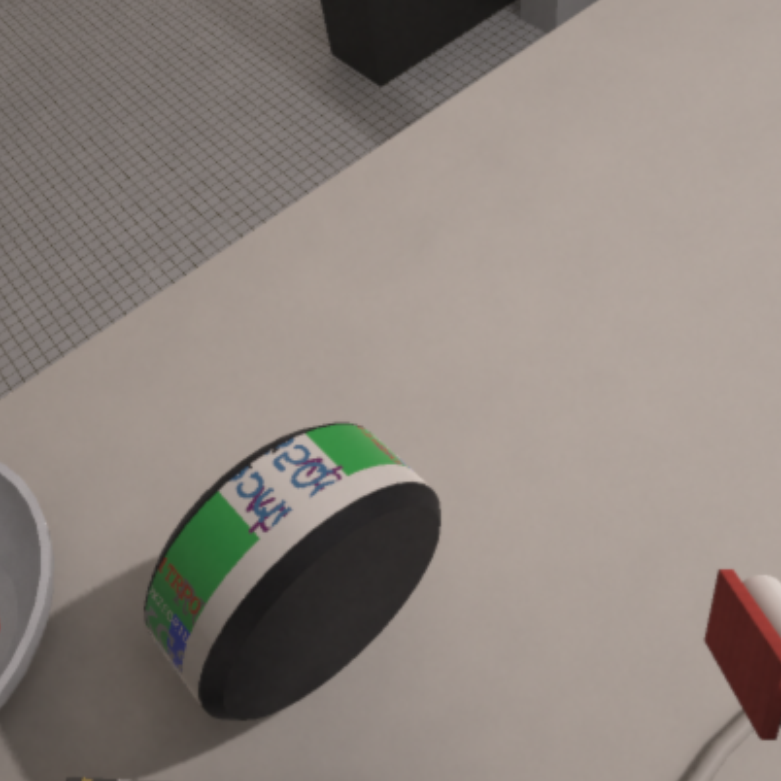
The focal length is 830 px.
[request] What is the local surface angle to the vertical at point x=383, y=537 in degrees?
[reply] 0°
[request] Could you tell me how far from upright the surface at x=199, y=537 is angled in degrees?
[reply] 68°
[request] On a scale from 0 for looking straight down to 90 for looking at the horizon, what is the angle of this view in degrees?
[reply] 33°
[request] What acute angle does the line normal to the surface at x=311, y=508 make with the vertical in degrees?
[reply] 12°
